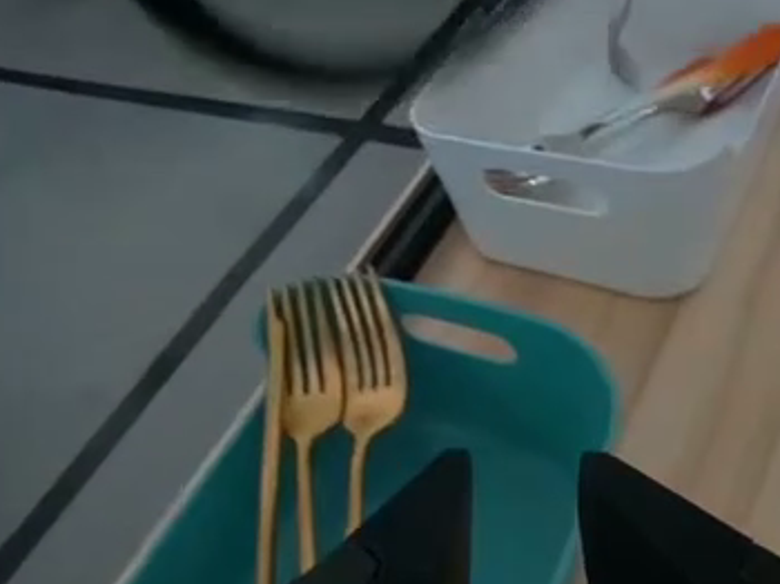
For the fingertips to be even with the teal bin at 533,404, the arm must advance 14.2 cm.
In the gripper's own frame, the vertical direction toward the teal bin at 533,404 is down.
